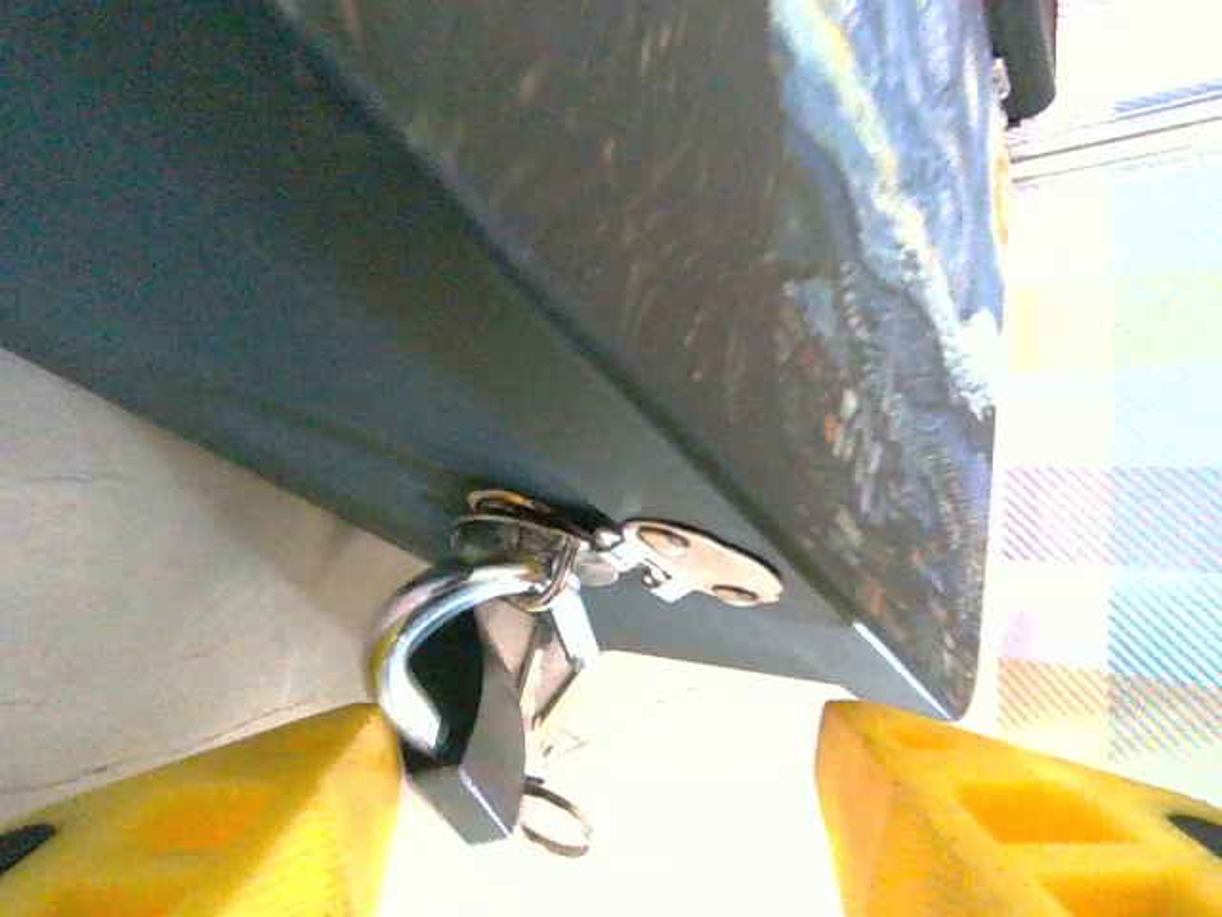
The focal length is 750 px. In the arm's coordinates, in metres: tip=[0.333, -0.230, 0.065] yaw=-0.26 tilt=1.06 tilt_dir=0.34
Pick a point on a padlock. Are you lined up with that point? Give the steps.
Padlock: pixel (443, 686)
Spot straight below the gripper: (478, 718)
Offset right in the picture ~ -0.007 m
Offset up in the picture ~ 0.005 m
Picture right, in the arm's axes = (cos(yaw), sin(yaw)) = (cos(-0.26), sin(-0.26)) = (0.966, -0.257)
Picture up, in the arm's axes = (-sin(yaw), cos(yaw)) = (0.257, 0.966)
Move = offset right * picture right + offset up * picture up = -0.007 * (0.966, -0.257) + 0.005 * (0.257, 0.966) = (-0.005, 0.007) m
New position = tip + move = (0.333, -0.230) + (-0.005, 0.007) = (0.328, -0.223) m
Length of the move = sqrt((-0.005)**2 + 0.007**2) = 0.009 m
Lined up (within 0.02 m)? 0.009 < 0.02, so yes
